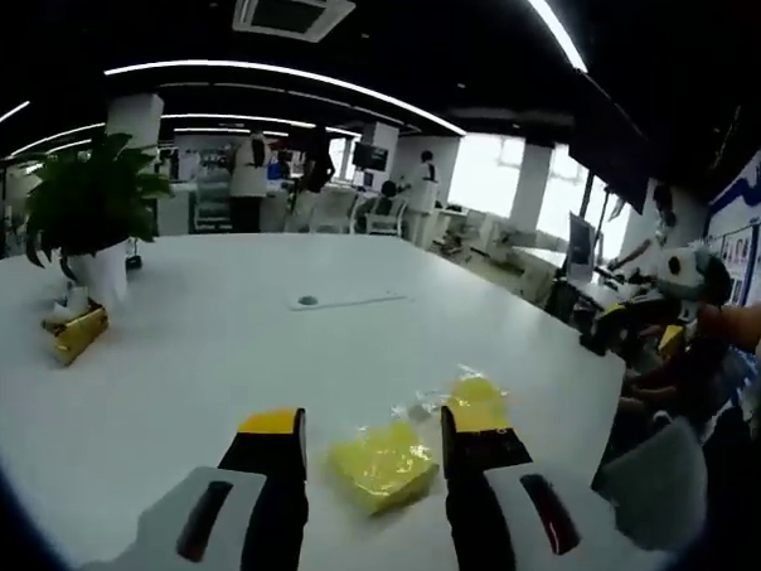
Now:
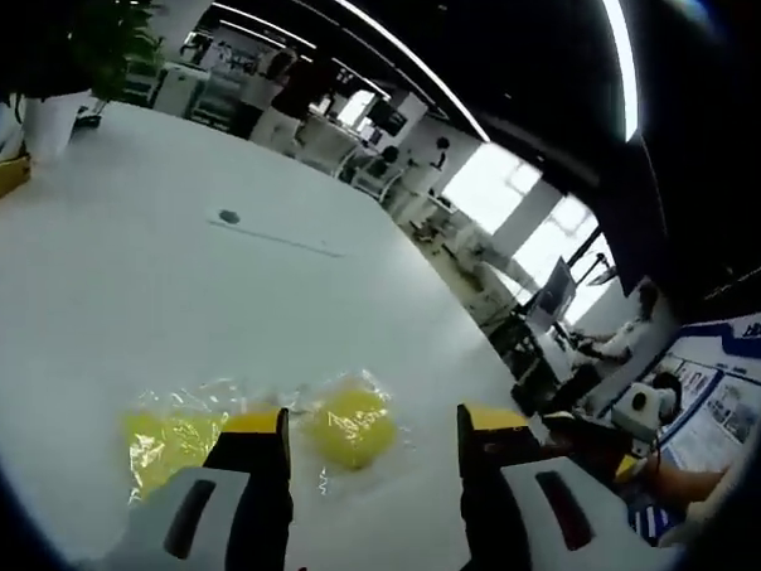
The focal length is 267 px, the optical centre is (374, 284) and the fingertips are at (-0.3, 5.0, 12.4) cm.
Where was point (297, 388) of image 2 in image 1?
[426, 393]
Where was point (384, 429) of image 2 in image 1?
[495, 399]
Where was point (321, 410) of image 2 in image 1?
[449, 400]
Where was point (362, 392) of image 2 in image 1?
[468, 379]
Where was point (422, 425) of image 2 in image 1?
[519, 389]
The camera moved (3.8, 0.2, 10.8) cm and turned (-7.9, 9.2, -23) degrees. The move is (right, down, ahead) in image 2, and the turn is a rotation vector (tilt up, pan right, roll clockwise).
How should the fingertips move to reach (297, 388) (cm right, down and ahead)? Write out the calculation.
Same point in image 1: (426, 393)
Lens distortion: too large to triangulate
Estimated depth ≈ 26.1 cm
Right of the camera ≈ -8.1 cm
Down from the camera ≈ 11.0 cm
From the fingertips = (right, down, depth) - fingertips = (-8.1, 11.0, 26.1) - (-0.3, 5.0, 12.4) = (-7.8, 6.0, 13.7) cm
Between the fingers? no
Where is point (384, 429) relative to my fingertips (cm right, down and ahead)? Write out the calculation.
Same point in image 1: (495, 399)
Lens distortion: too large to triangulate
Estimated depth ≈ 24.0 cm
Right of the camera ≈ 1.0 cm
Down from the camera ≈ 14.4 cm
From the fingertips = (right, down, depth) - fingertips = (1.0, 14.4, 24.0) - (-0.3, 5.0, 12.4) = (1.3, 9.4, 11.6) cm
Between the fingers? no
